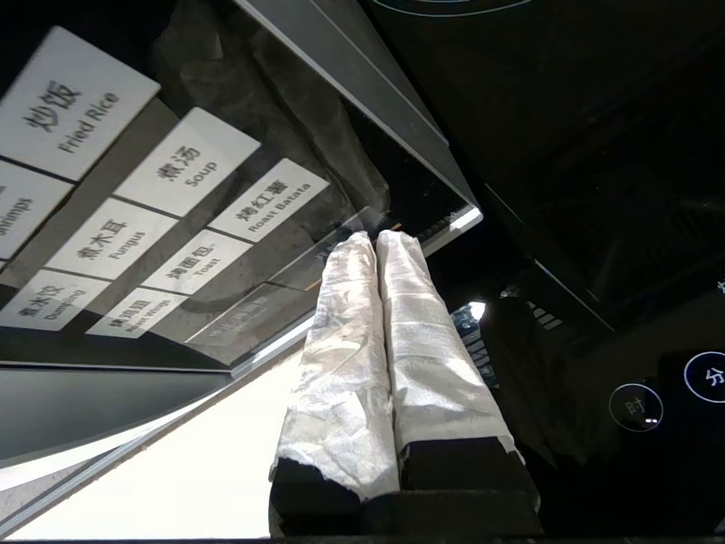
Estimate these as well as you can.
Pixel (113, 235) sits 9.2 cm from the camera.
Pixel (533, 214) sits 16.4 cm from the camera.
Pixel (481, 476) sits 7.2 cm from the camera.
Pixel (671, 82) sits 15.3 cm from the camera.
